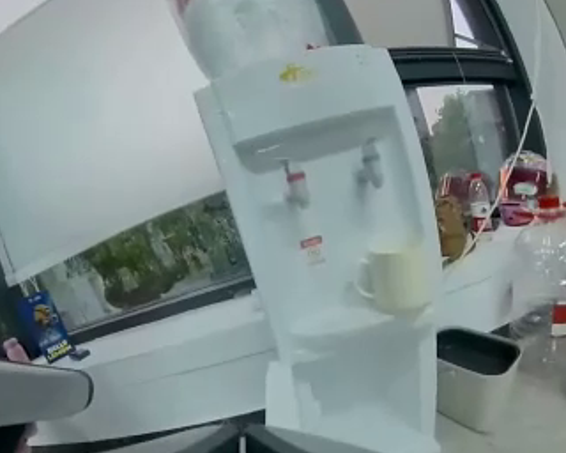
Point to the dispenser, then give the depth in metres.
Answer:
[336,186], 0.421 metres

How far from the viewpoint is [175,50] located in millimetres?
950

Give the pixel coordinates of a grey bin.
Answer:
(480, 367)

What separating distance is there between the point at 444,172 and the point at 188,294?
53.88 inches

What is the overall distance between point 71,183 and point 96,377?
2.575 ft

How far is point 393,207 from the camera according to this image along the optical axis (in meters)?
0.424

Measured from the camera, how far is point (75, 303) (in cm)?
98.3

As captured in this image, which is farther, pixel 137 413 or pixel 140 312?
pixel 140 312

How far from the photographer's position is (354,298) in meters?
0.420

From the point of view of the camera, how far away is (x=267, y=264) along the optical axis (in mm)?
376

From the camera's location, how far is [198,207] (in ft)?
3.415

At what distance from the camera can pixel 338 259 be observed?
0.420 metres

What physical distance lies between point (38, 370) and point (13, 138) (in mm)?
1404

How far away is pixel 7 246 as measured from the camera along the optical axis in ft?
2.847

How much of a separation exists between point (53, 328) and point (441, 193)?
1.882m

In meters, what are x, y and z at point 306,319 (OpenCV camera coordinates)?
(0.041, 0.148, 0.412)

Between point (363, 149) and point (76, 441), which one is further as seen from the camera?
point (76, 441)

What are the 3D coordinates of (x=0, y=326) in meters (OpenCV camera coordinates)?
(-1.322, 0.389, 0.778)

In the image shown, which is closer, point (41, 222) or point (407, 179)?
point (407, 179)
